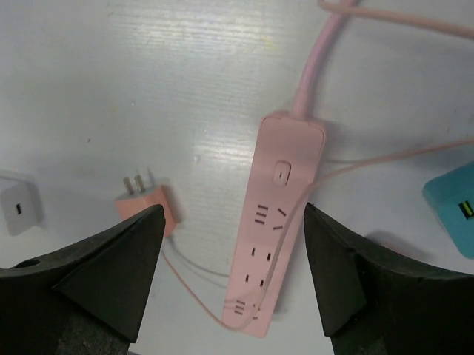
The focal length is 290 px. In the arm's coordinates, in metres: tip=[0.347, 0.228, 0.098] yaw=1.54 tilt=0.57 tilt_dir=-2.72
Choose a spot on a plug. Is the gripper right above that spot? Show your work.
Plug: pixel (132, 203)
Where the gripper would land: (260, 171)
Gap right in the picture: about -0.111 m
Gap up in the picture: about -0.040 m
Picture right, in the arm's axes = (cos(yaw), sin(yaw)) = (cos(1.54), sin(1.54)) = (0.031, 1.000)
Picture up, in the arm's axes = (-sin(yaw), cos(yaw)) = (-1.000, 0.031)
Move = gap right * picture right + gap up * picture up = -0.111 * (0.031, 1.000) + (-0.040) * (-1.000, 0.031) = (0.037, -0.112) m
Target = tip + move = (0.347, 0.228) + (0.037, -0.112) = (0.384, 0.116) m
Length of the move = sqrt(0.037^2 + (-0.112)^2) = 0.118 m
Lined up (within 0.02 m)? 0.118 >= 0.02, so no
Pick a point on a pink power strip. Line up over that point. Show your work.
Pink power strip: pixel (289, 149)
Where the gripper would land: (260, 171)
Gap right in the picture: about 0.019 m
Gap up in the picture: about 0.017 m
Picture right, in the arm's axes = (cos(yaw), sin(yaw)) = (cos(1.54), sin(1.54)) = (0.031, 1.000)
Picture up, in the arm's axes = (-sin(yaw), cos(yaw)) = (-1.000, 0.031)
Move = gap right * picture right + gap up * picture up = 0.019 * (0.031, 1.000) + 0.017 * (-1.000, 0.031) = (-0.016, 0.020) m
Target = tip + move = (0.347, 0.228) + (-0.016, 0.020) = (0.331, 0.248) m
Length of the move = sqrt((-0.016)^2 + 0.020^2) = 0.026 m
Lined up before moving (within 0.02 m)? 0.026 >= 0.02, so no
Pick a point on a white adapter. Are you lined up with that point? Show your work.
White adapter: pixel (18, 217)
Where the gripper would land: (260, 171)
Gap right in the picture: about -0.264 m
Gap up in the picture: about -0.081 m
Picture right, in the arm's axes = (cos(yaw), sin(yaw)) = (cos(1.54), sin(1.54)) = (0.031, 1.000)
Picture up, in the arm's axes = (-sin(yaw), cos(yaw)) = (-1.000, 0.031)
Move = gap right * picture right + gap up * picture up = -0.264 * (0.031, 1.000) + (-0.081) * (-1.000, 0.031) = (0.073, -0.267) m
Target = tip + move = (0.347, 0.228) + (0.073, -0.267) = (0.420, -0.039) m
Length of the move = sqrt(0.073^2 + (-0.267)^2) = 0.277 m
Lined up (within 0.02 m)? 0.277 >= 0.02, so no
